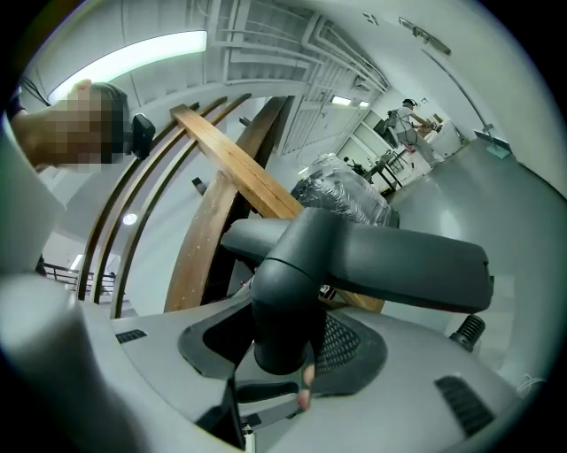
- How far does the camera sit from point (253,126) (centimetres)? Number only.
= 108.9
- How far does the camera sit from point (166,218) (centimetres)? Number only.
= 179.3
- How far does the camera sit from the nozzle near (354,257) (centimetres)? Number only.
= 8.7
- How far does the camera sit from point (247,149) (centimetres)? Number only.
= 96.5
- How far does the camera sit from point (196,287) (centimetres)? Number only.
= 58.4
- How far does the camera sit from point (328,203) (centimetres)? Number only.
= 107.9
